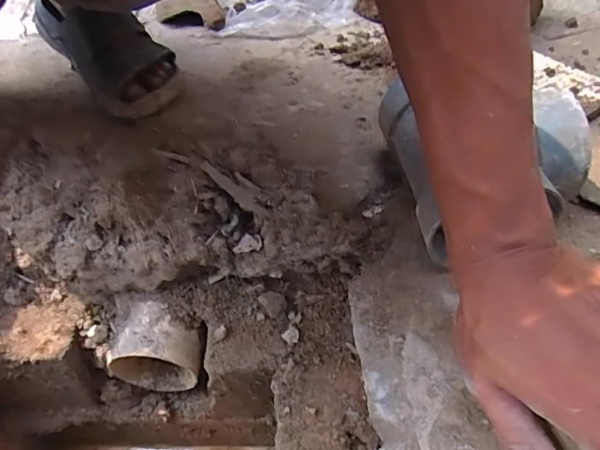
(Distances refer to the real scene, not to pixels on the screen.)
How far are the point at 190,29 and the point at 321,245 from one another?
1.345ft

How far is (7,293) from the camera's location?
538 mm

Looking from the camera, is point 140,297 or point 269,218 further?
point 140,297

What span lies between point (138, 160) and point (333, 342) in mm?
304

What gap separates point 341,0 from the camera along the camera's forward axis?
0.694 metres

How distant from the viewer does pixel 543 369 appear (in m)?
0.218

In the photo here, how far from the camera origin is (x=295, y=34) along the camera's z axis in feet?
2.171

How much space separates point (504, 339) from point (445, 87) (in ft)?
0.414

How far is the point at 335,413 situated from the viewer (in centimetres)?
47.5

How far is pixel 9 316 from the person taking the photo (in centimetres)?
53.1

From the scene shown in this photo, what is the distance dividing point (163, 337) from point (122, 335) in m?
0.056

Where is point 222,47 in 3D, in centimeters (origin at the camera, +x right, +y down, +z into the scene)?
(-11.1, -25.3, 64.9)

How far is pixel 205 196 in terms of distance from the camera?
1.726ft

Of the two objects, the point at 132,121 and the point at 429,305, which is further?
the point at 132,121

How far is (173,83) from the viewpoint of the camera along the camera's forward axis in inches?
22.43

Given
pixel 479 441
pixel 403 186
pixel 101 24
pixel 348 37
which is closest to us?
pixel 479 441

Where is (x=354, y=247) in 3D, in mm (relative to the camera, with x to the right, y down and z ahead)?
(55, 23, 479)

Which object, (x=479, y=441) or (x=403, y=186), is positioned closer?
(x=479, y=441)

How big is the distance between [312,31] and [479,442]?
0.564 metres

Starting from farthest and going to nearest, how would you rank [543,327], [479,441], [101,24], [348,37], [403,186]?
[348,37] > [101,24] > [403,186] > [479,441] > [543,327]

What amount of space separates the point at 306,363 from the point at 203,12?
517mm

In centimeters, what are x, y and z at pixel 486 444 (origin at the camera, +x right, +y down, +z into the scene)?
(11.6, 13.7, 29.7)

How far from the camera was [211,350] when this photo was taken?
0.527 metres
